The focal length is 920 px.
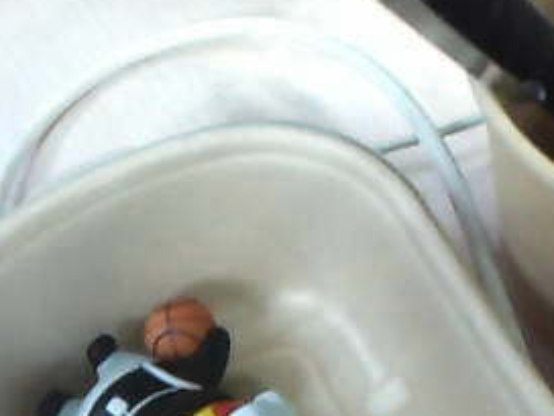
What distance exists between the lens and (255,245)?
0.211 meters

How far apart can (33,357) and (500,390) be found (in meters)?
0.101

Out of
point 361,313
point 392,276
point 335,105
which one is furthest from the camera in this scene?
point 335,105

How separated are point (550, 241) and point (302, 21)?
0.433 feet

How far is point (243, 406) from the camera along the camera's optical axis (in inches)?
7.23

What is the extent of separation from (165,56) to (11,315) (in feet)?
0.326

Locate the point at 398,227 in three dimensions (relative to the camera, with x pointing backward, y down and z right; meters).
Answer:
(-0.178, 0.004, 0.023)

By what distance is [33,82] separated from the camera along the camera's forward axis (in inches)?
10.77

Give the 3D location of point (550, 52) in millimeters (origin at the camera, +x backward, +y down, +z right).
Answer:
(-136, -23, 41)

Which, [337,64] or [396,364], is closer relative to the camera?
[396,364]

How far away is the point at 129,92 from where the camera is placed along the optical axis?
0.266m

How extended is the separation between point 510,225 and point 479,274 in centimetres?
4.2

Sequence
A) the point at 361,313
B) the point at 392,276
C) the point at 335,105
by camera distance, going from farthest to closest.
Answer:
the point at 335,105, the point at 361,313, the point at 392,276

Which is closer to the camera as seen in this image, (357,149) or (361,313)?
(357,149)

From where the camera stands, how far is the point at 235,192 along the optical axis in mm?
199

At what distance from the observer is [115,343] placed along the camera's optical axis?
208 mm

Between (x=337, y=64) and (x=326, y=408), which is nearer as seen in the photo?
(x=326, y=408)

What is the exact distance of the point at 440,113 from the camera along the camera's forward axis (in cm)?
24.6

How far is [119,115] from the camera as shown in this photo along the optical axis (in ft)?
0.864

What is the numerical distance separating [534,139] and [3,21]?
18.1 cm

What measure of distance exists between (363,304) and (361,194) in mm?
33

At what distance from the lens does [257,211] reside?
0.203 metres

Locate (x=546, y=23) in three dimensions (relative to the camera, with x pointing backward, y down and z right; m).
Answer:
(-0.133, -0.027, 0.039)
